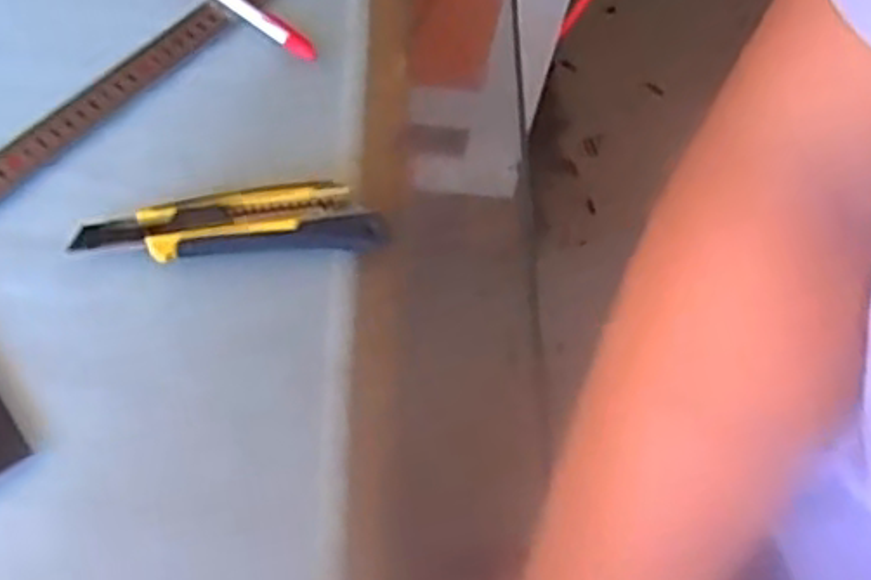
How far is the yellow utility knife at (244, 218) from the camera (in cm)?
56.0
